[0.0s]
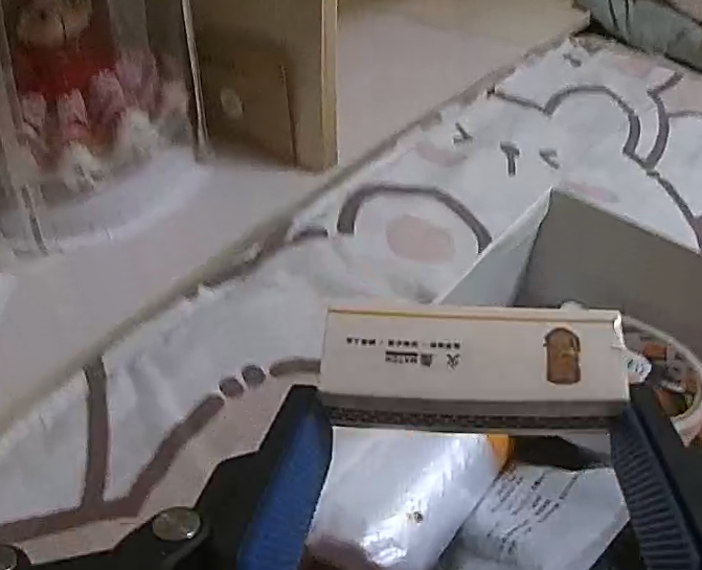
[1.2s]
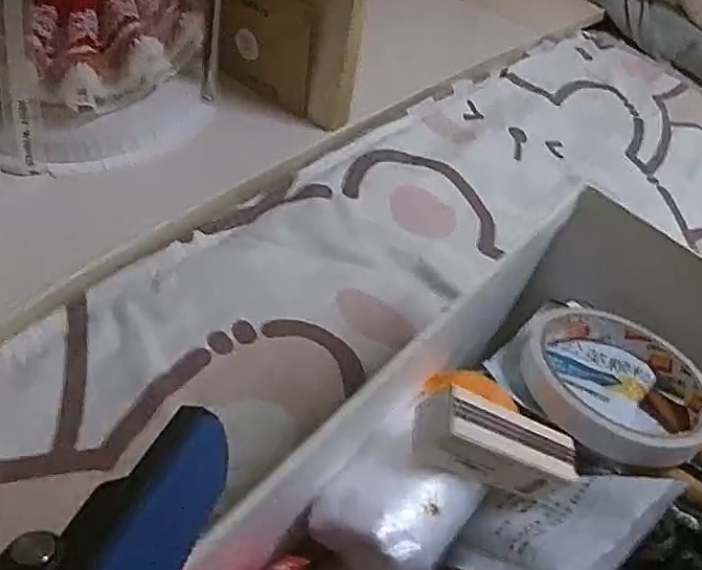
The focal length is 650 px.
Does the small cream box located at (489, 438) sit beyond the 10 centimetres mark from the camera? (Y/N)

Y.

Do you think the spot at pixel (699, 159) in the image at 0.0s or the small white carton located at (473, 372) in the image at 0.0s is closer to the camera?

The small white carton located at (473, 372) in the image at 0.0s.

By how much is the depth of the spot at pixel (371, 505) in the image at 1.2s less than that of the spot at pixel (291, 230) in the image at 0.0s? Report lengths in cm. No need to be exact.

23 centimetres.

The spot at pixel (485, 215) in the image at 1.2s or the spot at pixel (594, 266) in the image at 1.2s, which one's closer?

The spot at pixel (594, 266) in the image at 1.2s.

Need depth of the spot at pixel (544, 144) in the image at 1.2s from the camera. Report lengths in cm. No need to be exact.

52 centimetres.

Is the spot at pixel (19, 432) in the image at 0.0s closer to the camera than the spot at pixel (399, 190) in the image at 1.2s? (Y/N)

Y.

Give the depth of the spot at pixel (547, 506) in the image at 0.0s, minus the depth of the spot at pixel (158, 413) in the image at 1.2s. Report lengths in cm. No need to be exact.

-8 centimetres.

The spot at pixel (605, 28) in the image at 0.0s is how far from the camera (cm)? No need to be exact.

80 centimetres.

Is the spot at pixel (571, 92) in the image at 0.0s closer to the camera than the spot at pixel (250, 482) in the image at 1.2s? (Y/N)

N.

